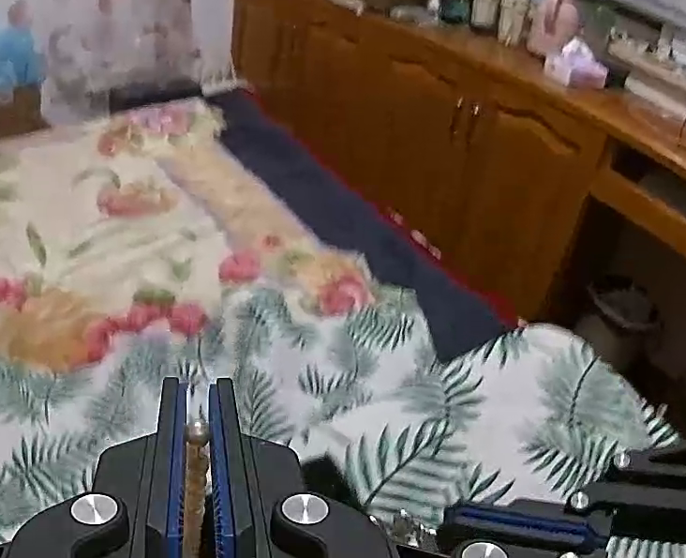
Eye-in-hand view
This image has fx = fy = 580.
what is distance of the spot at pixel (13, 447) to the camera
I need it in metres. about 0.53 m
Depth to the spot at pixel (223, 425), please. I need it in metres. about 0.11 m
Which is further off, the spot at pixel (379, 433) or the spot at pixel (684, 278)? the spot at pixel (684, 278)
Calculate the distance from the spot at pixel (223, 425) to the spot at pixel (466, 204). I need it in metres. about 1.52 m
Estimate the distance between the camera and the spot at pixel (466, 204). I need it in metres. about 1.57 m
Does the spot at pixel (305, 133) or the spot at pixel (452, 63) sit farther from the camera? the spot at pixel (305, 133)
